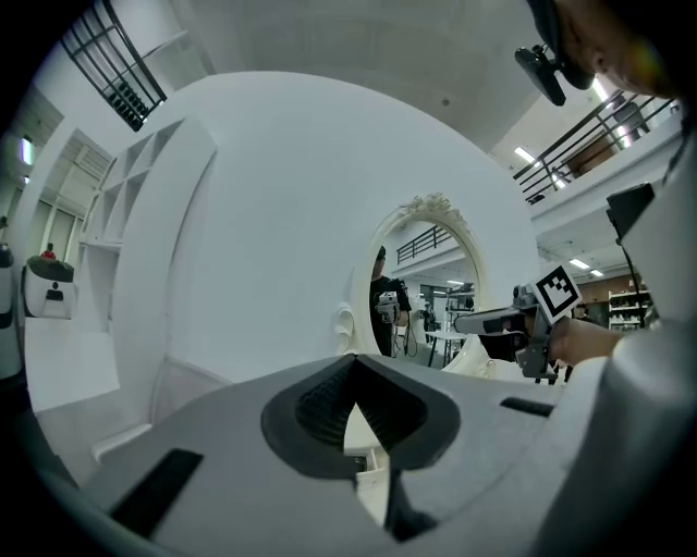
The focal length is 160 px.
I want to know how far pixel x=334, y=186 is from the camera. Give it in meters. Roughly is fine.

About 0.59 m from the camera.

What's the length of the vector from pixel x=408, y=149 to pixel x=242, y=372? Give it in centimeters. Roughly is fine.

Best guess: 118 cm.

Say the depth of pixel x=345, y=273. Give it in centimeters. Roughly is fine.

Roughly 54 cm from the viewpoint.

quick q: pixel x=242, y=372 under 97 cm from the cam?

Yes.

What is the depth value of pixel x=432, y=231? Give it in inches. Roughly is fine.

I'd say 22 in.

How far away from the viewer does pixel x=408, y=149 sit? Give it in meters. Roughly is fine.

Roughly 0.65 m from the viewpoint.

